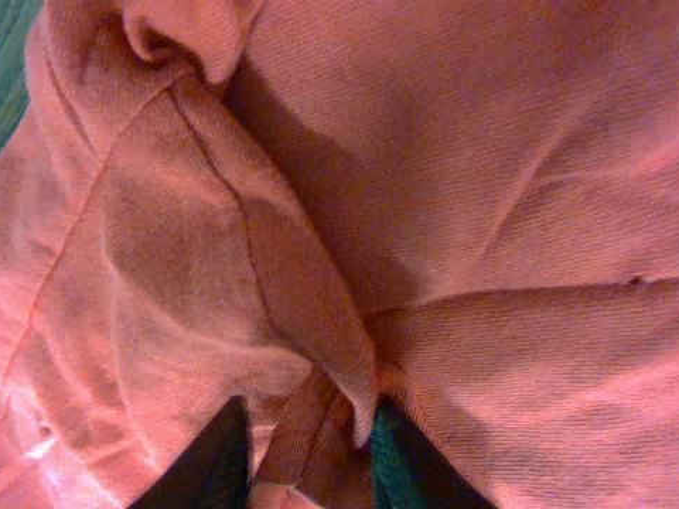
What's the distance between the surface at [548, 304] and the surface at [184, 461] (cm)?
approx. 6.3 centimeters
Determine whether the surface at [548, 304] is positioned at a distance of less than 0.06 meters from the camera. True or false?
false
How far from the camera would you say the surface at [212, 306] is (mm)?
approx. 89 millimeters
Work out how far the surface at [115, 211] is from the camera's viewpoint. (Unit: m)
approx. 0.095 meters
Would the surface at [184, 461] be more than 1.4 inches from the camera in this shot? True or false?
true
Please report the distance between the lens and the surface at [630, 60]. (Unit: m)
approx. 0.063 meters
